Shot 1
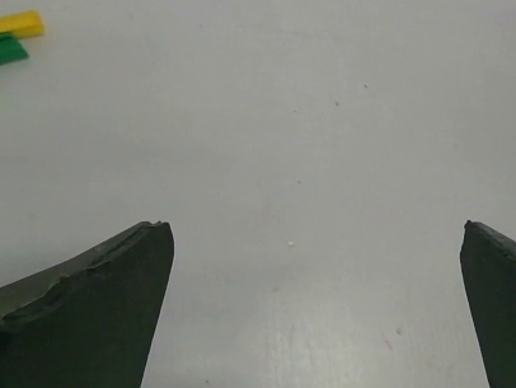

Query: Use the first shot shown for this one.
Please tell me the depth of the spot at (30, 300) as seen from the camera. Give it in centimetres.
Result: 9.2 centimeters
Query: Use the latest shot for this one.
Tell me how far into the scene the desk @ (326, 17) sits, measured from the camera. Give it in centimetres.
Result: 33.4 centimeters
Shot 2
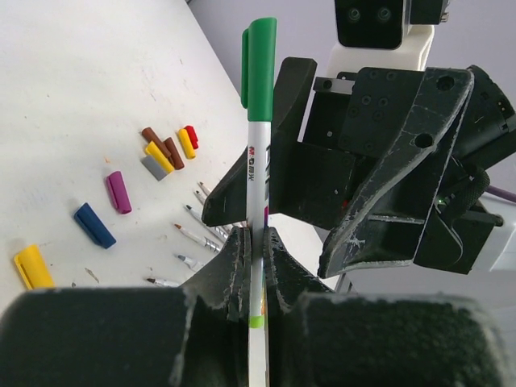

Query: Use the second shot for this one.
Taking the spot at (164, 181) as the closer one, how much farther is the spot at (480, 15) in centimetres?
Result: 16.5 centimeters
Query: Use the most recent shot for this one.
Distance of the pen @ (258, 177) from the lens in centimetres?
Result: 13.3 centimeters
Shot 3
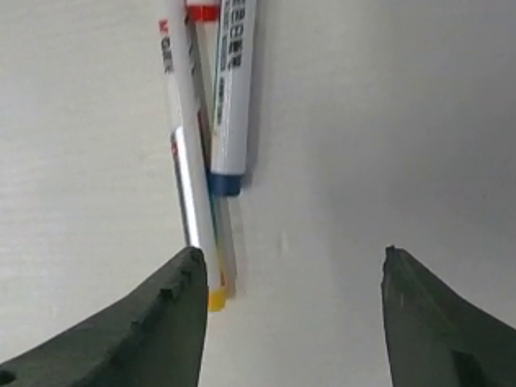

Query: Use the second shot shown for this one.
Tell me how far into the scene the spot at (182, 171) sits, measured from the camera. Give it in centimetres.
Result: 40.3 centimeters
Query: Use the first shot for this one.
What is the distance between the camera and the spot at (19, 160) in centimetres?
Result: 26.1 centimeters
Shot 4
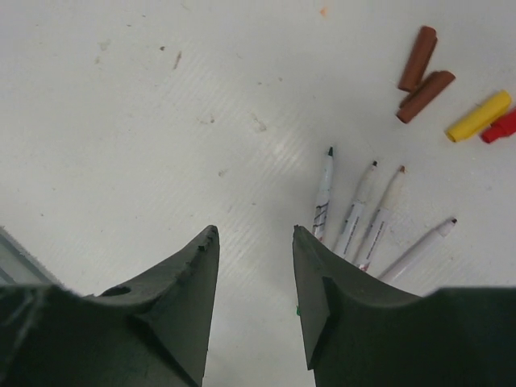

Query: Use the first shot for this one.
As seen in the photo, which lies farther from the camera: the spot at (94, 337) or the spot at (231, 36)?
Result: The spot at (231, 36)
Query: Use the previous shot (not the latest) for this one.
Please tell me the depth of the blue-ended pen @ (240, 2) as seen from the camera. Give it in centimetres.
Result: 17.8 centimeters
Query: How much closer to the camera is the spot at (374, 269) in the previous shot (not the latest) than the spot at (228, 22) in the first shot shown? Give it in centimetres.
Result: 12.1 centimeters
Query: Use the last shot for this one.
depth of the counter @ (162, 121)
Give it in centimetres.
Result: 26.1 centimeters
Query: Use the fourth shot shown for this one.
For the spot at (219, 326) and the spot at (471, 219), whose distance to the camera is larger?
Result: The spot at (219, 326)
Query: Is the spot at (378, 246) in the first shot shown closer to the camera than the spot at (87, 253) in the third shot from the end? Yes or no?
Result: No
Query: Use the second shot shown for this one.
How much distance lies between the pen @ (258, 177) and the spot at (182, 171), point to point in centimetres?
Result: 28.8 centimeters
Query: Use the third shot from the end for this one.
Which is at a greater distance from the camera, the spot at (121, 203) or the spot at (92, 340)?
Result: The spot at (121, 203)
